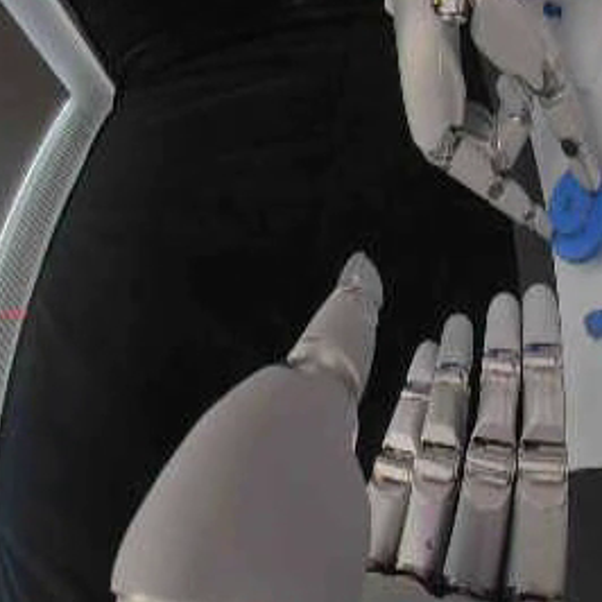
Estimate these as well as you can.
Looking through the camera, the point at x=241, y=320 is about 86 cm away.
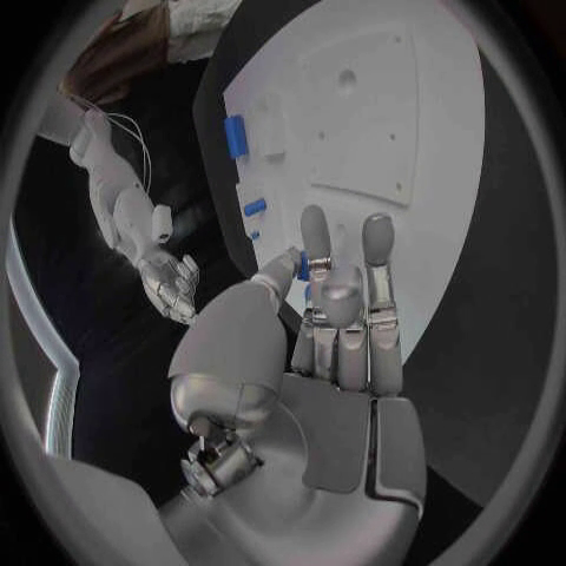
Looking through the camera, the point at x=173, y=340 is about 92 cm away.
